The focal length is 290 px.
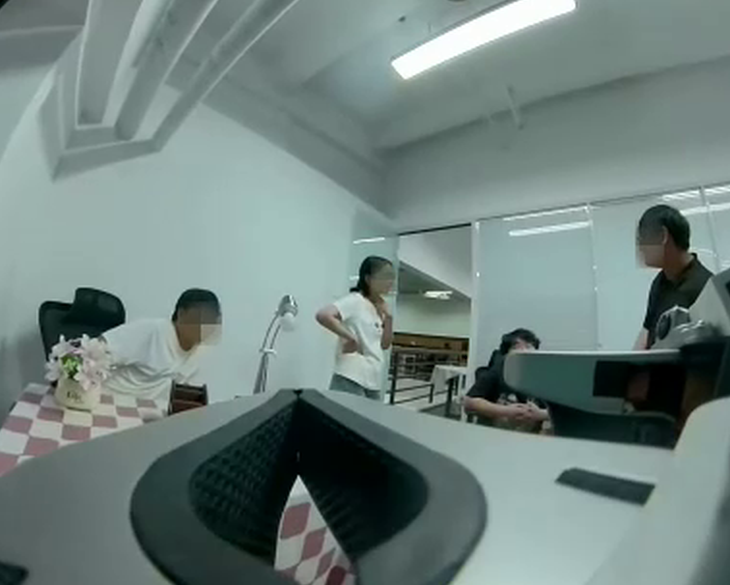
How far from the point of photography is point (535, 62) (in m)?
2.068

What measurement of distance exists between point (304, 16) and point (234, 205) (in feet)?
5.234

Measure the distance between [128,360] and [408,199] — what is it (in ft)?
10.461

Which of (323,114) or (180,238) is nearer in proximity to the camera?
(180,238)

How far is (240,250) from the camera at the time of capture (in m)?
1.864

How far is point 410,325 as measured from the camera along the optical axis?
14.830 feet

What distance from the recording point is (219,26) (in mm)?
1591

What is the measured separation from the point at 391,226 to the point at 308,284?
145.9 centimetres

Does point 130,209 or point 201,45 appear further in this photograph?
point 201,45

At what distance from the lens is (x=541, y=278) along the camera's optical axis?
8.423 feet

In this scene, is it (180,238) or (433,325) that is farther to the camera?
(433,325)

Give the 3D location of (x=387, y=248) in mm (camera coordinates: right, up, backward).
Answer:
(260, 501, -3337)

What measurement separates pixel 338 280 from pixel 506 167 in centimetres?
206.8

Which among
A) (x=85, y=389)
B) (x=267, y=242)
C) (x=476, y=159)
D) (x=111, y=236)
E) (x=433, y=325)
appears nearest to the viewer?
(x=85, y=389)

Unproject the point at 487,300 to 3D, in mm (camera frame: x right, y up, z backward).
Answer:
(1184, -89, -2839)

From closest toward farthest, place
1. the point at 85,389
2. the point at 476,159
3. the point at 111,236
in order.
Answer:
the point at 85,389, the point at 111,236, the point at 476,159

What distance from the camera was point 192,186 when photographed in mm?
1551

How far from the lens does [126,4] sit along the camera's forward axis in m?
0.474

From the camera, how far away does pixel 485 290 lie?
9.374 ft

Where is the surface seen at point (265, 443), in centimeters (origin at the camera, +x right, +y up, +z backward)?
(-2.9, -4.9, -8.5)

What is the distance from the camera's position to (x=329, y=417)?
3.66 inches

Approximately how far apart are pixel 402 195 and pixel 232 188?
2195 mm

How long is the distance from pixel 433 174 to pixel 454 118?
0.670 meters
